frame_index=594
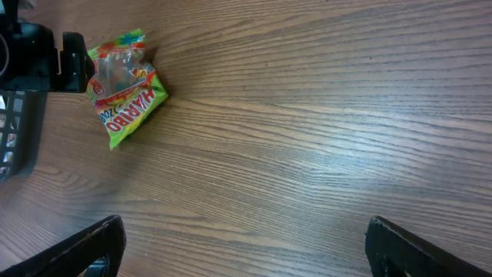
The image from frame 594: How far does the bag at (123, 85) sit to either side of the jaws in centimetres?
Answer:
19.4 to the left
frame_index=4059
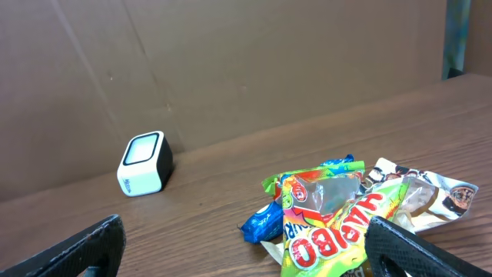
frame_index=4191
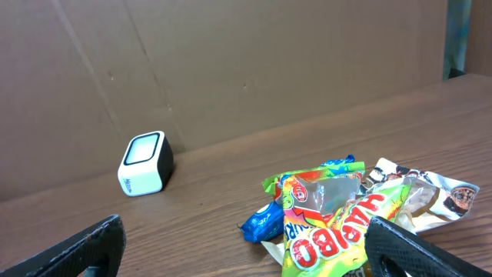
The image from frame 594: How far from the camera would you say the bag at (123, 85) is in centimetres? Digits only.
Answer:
39.5
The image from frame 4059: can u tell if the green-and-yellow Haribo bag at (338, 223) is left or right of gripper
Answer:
right
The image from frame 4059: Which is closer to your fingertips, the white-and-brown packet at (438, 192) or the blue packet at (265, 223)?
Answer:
blue packet
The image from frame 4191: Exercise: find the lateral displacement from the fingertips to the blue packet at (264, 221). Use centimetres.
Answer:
2.4 to the right
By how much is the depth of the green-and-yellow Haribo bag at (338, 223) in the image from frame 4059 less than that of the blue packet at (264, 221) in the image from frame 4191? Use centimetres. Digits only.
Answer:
7.1
